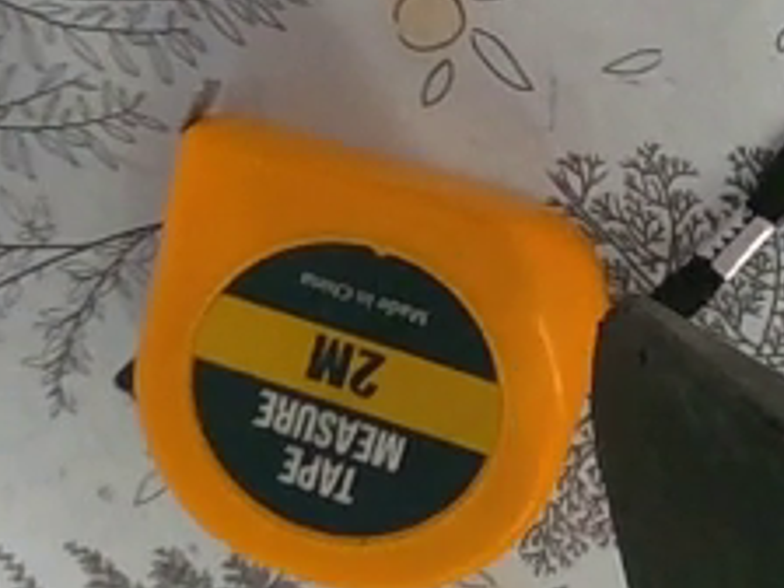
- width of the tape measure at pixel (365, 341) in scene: 57 millimetres
